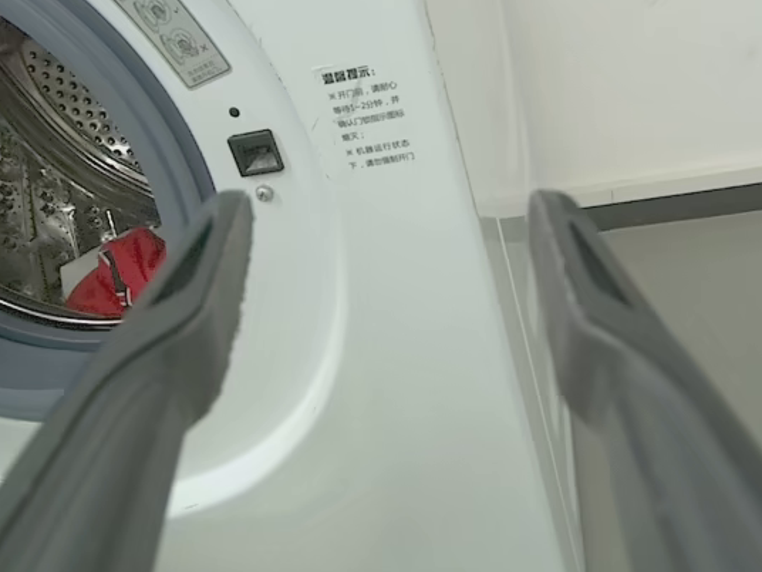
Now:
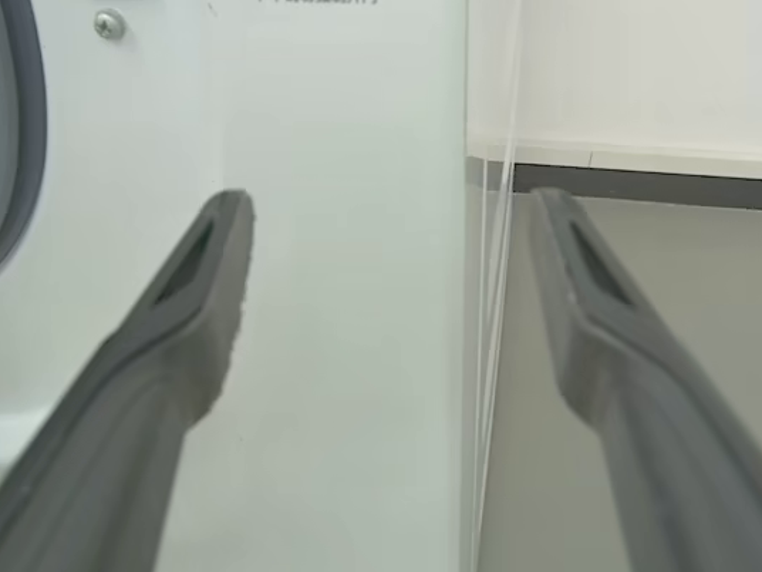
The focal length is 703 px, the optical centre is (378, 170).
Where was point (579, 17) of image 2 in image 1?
[571, 82]
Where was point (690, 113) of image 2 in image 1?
[686, 139]
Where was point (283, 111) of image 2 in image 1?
[375, 223]
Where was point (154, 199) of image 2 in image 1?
[300, 291]
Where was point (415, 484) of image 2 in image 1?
[503, 449]
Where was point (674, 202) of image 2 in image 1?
[695, 218]
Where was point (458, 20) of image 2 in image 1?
[459, 159]
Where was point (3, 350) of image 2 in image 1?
[203, 421]
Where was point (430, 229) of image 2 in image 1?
[470, 273]
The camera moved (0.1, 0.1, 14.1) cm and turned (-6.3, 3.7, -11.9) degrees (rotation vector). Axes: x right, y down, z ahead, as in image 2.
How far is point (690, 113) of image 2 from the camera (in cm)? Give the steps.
In image 1: (686, 139)
Lens distortion: small
Without the rotation = (686, 139) rotated by (6.3, -3.7, 11.9) degrees = (643, 122)
Shift in x = 643 - 690 = -47 px
Pixels from centre = 643 - 378 = 265 px
Depth = (focal length * move right - pixels from centre * move ahead) / shift = (703 * 0.1 - 265 * 14.1) / (-47) = (70.3 - 3736.5) / (-47) = -3666.2 / (-47) = 78.0 cm
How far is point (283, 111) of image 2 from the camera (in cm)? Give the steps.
In image 1: (375, 223)
Lens distortion: small
Without the rotation = (375, 223) rotated by (6.3, -3.7, 11.9) degrees = (327, 140)
Shift in x = 327 - 283 = 44 px
Pixels from centre = 327 - 378 = -51 px
Depth = (focal length * move right - pixels from centre * move ahead) / shift = (703 * 0.1 - (-51) * 14.1) / 44 = (70.3 - (-719.1)) / 44 = 789.4 / 44 = 17.9 cm
